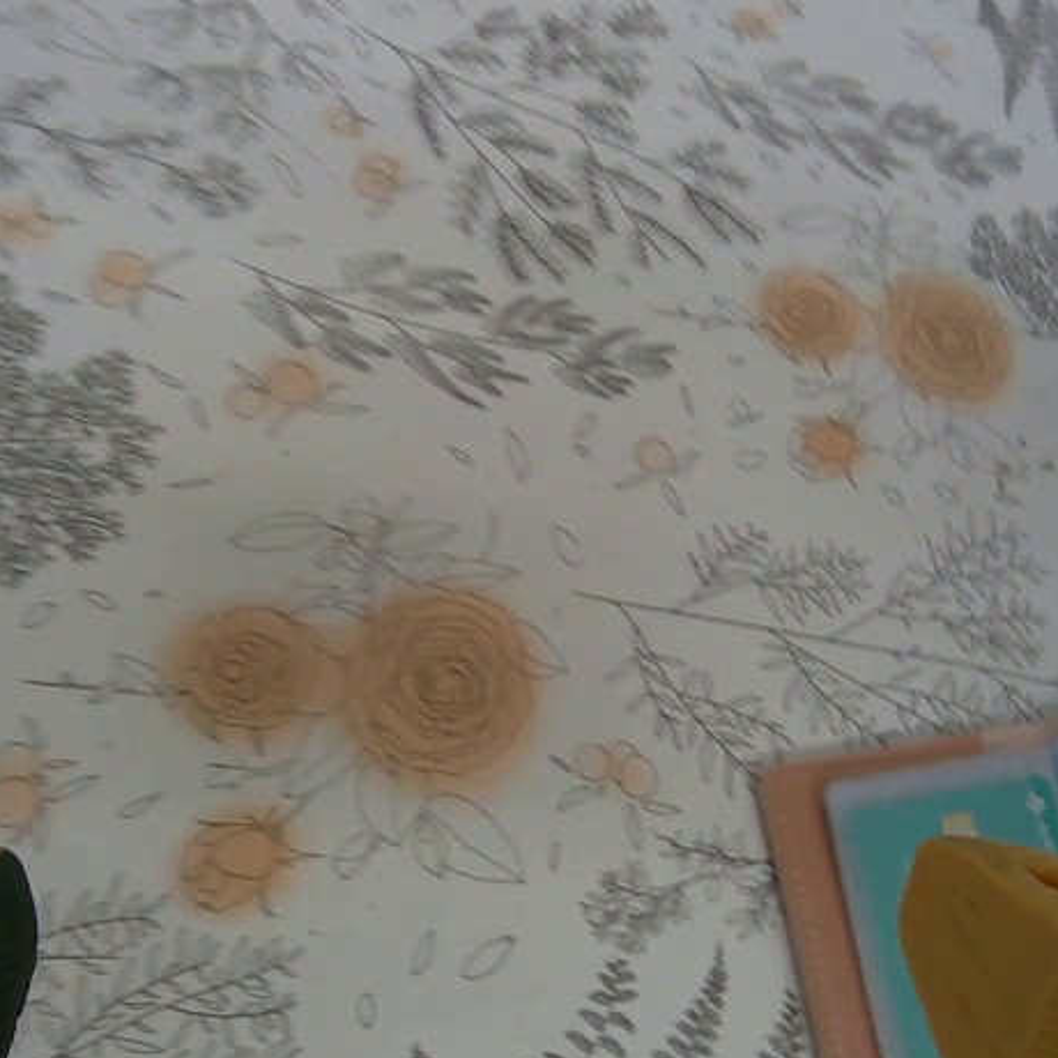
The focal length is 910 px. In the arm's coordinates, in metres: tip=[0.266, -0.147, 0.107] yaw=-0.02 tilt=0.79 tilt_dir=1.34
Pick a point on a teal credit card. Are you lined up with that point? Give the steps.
Teal credit card: pixel (1003, 799)
Going straight down, the gripper lands at: (368, 875)
Gap right in the picture ≈ 0.145 m
Gap up in the picture ≈ 0.014 m
Picture right, in the arm's axes = (cos(yaw), sin(yaw)) = (cos(-0.02), sin(-0.02)) = (1.000, -0.020)
Picture up, in the arm's axes = (-sin(yaw), cos(yaw)) = (0.020, 1.000)
Move = gap right × picture right + gap up × picture up = 0.145 × (1.000, -0.020) + 0.014 × (0.020, 1.000) = (0.145, 0.011) m
Target = tip + move = (0.266, -0.147) + (0.145, 0.011) = (0.411, -0.136) m
Distance to move = √(0.145² + 0.011²) = 0.145 m
Lined up (within 0.02 m)? 0.145 ≥ 0.02, so no
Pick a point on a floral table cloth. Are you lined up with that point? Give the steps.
Floral table cloth: pixel (330, 458)
Going straight down, the gripper lands at: (368, 875)
Gap right in the picture ≈ -0.011 m
Gap up in the picture ≈ 0.091 m
Picture right, in the arm's axes = (cos(yaw), sin(yaw)) = (cos(-0.02), sin(-0.02)) = (1.000, -0.020)
Picture up, in the arm's axes = (-sin(yaw), cos(yaw)) = (0.020, 1.000)
Move = gap right × picture right + gap up × picture up = -0.011 × (1.000, -0.020) + 0.091 × (0.020, 1.000) = (-0.009, 0.091) m
Target = tip + move = (0.266, -0.147) + (-0.009, 0.091) = (0.257, -0.056) m
Distance to move = √((-0.009)² + 0.091²) = 0.091 m
Lined up (within 0.02 m)? 0.091 ≥ 0.02, so no
